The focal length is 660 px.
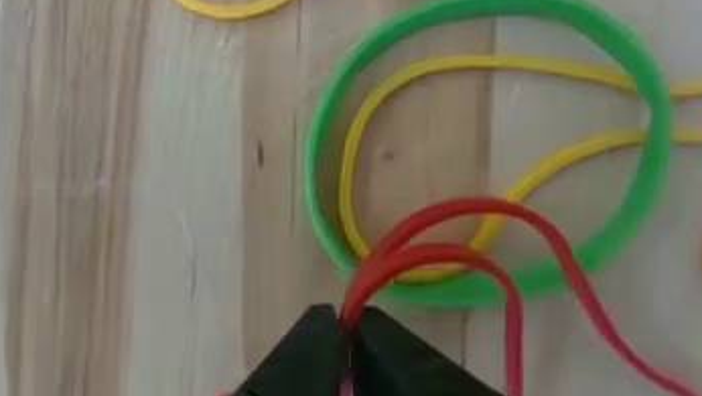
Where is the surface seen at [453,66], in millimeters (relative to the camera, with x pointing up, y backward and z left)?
(22, -114, -17)

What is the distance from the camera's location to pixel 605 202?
120mm

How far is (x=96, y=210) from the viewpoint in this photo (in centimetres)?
11.2

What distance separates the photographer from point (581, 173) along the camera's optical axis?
0.119 m

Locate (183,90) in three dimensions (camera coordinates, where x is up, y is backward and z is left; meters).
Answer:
(0.018, -0.111, 0.029)

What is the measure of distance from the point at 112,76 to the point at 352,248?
0.051 meters

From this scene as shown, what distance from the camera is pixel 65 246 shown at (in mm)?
112

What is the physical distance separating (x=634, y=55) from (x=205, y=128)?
73mm

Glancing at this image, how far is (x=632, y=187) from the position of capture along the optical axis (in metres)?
0.120

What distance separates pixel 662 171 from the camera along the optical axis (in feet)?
0.388

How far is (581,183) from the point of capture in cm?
11.9

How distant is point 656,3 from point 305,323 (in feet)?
0.263

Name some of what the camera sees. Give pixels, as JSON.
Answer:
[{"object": "green band", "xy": [658, 135]}, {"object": "red band", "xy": [453, 230]}]

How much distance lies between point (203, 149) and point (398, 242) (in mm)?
38

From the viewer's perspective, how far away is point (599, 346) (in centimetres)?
12.3
